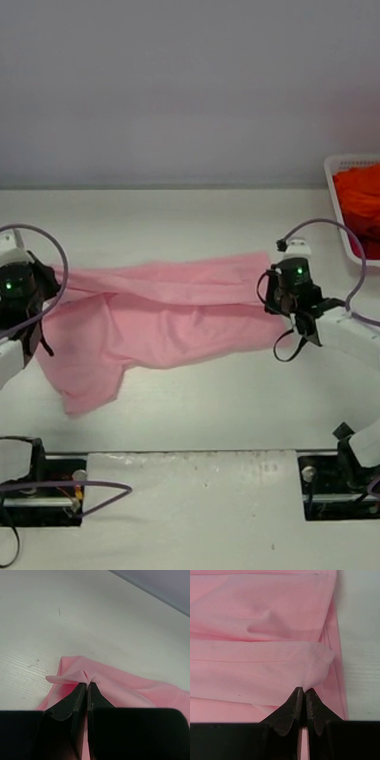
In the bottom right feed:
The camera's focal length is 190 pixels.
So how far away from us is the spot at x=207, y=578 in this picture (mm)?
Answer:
225mm
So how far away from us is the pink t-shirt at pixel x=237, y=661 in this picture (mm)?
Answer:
201mm
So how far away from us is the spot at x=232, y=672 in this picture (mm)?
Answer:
203mm
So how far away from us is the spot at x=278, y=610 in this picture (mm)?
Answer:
201mm
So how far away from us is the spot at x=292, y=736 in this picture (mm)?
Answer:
64mm
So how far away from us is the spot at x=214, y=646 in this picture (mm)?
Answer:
210mm
